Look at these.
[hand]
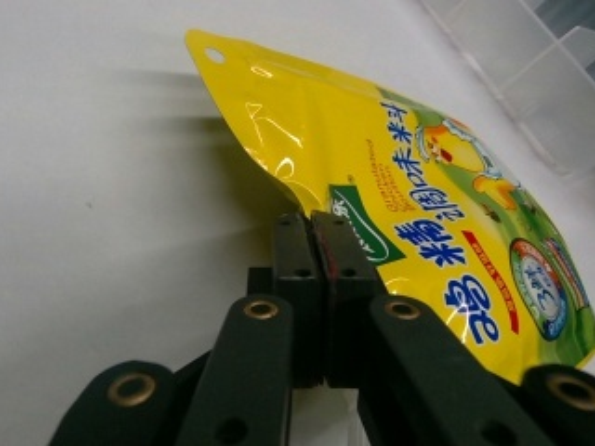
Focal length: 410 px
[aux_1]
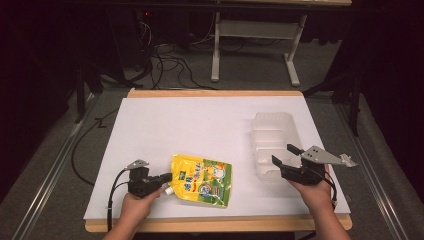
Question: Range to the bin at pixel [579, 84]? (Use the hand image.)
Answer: 0.371 metres

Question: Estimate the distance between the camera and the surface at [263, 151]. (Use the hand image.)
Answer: 0.144 metres

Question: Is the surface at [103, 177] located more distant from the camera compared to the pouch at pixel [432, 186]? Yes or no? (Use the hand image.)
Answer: No

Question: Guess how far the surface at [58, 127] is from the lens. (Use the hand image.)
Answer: 0.151 metres

